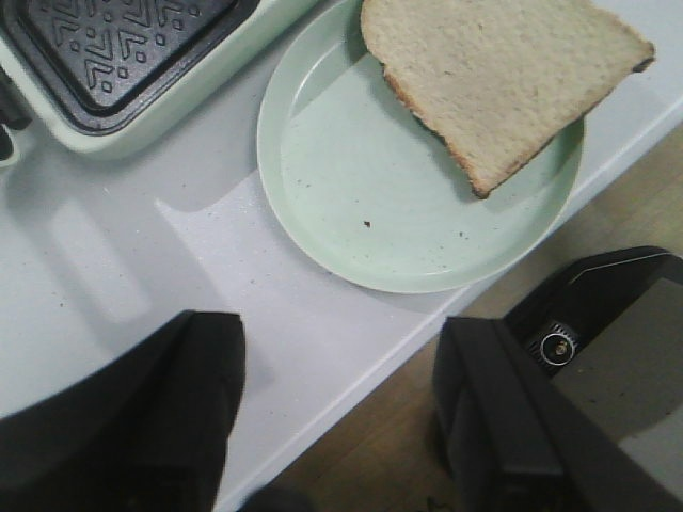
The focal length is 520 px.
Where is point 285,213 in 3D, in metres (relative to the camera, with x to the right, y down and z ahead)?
(-0.034, -0.012, 0.314)

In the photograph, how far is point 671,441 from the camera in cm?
54.8

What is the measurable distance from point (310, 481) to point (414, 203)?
901 mm

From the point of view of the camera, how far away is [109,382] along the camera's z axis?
82 millimetres

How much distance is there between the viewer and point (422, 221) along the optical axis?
0.313 meters

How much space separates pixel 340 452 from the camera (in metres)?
1.051

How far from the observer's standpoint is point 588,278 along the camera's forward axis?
89.6 centimetres

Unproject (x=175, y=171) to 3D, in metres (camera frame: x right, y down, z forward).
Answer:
(-0.108, -0.041, 0.343)

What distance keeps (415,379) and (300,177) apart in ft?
2.652

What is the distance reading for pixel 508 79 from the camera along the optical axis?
309mm

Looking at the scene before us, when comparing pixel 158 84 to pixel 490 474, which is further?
pixel 158 84

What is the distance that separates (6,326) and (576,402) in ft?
2.165

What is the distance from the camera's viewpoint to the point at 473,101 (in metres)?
0.311

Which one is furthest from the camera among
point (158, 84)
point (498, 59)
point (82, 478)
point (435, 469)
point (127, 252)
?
point (435, 469)

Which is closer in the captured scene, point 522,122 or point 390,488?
point 522,122

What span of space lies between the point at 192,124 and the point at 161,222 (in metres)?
0.067

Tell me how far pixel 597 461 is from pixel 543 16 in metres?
0.285

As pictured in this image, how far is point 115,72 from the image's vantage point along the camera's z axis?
0.293 m

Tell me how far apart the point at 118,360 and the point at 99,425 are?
19 millimetres

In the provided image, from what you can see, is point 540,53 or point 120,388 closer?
point 120,388

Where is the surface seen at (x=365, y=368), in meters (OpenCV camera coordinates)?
(0.014, 0.080, 0.314)

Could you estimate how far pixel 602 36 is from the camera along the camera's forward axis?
0.918 ft

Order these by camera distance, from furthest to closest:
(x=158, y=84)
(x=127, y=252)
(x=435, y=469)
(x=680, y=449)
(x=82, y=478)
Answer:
(x=435, y=469) > (x=680, y=449) > (x=127, y=252) > (x=158, y=84) > (x=82, y=478)
